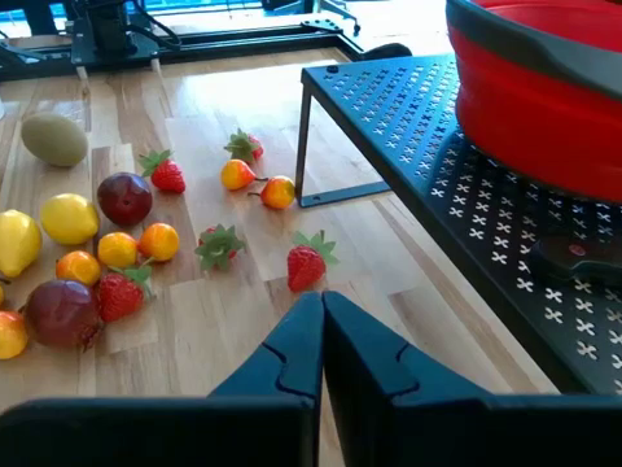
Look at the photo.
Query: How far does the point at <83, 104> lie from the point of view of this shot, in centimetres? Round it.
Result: 54
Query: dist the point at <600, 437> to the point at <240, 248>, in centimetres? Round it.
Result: 32
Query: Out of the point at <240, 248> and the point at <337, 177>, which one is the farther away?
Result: point at <337, 177>
